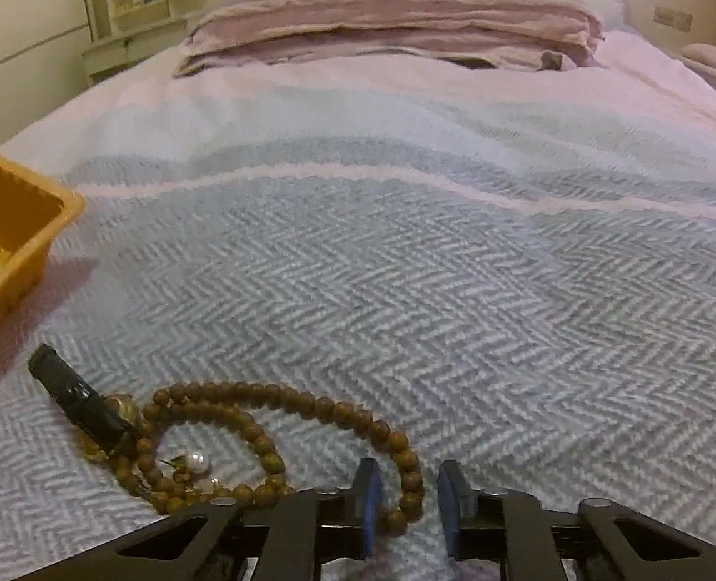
line length the spot at (314, 17) to the bedspread at (534, 302): 28.7 inches
line length the spot at (191, 395) to the spot at (710, 89): 39.7 inches
line length the spot at (155, 319) to the spot at (24, 436): 3.7 inches
line length the spot at (627, 569) to the spot at (184, 282): 9.5 inches
